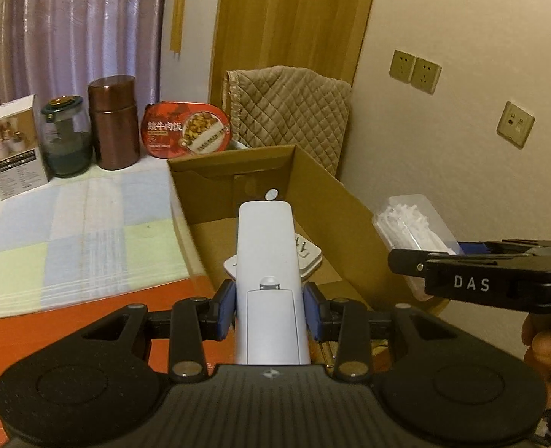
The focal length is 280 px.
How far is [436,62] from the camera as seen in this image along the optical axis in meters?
0.594

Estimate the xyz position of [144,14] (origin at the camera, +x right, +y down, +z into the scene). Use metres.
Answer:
(-0.629, -1.006, 0.980)

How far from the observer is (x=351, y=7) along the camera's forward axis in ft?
2.179

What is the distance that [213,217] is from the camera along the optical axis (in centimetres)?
46.6

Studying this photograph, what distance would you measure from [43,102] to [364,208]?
4.916 feet

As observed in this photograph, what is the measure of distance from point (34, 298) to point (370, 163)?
96.5 centimetres

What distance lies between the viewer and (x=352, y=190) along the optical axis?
1013mm

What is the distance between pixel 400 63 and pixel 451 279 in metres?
0.812

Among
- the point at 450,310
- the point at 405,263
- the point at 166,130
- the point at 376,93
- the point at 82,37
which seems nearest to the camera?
the point at 405,263

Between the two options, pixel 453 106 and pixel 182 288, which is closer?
pixel 182 288

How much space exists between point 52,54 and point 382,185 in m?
1.565

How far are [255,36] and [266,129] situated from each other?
0.845 feet

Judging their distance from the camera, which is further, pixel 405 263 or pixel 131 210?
pixel 131 210

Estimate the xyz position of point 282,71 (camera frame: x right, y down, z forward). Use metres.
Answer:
(0.019, -0.405, 0.680)

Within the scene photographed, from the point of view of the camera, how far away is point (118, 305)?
0.325 metres

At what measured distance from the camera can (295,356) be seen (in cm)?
12.4

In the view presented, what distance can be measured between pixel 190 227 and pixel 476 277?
41.5 cm

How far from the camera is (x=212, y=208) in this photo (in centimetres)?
45.2

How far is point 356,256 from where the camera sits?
37.8 cm

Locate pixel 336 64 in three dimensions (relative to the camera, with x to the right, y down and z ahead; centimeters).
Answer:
(19.8, -50.5, 79.1)

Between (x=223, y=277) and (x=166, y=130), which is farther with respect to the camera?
(x=166, y=130)

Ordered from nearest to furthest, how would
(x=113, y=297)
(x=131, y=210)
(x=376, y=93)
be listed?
(x=113, y=297) < (x=131, y=210) < (x=376, y=93)

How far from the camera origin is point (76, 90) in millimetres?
1022
